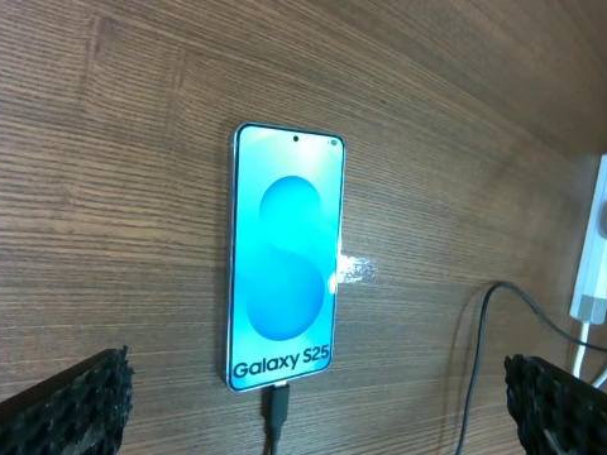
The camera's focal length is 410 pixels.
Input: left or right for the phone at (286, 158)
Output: left
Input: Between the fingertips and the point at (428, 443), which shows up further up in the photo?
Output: the fingertips
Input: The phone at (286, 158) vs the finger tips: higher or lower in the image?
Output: higher
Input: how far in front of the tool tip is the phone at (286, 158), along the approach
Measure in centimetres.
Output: about 14.7 cm
